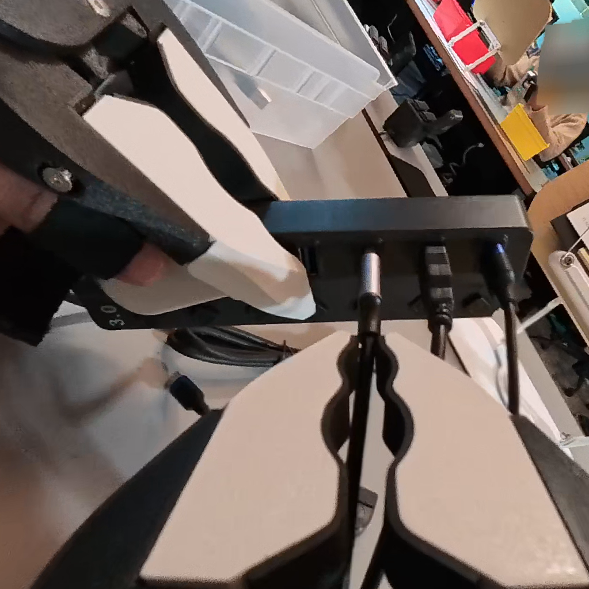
Order the spot at pixel <212, 59> and the spot at pixel <43, 382> by distance to the camera: which is closest?

The spot at pixel <43, 382> is closest.

Order the spot at pixel <452, 77> and the spot at pixel <569, 230> by distance to the camera: which is closest?

The spot at pixel <569, 230> is closest.

Order the spot at pixel <158, 71> and the spot at pixel <274, 99> by distance to the camera: which is closest?

The spot at pixel <158, 71> is closest.

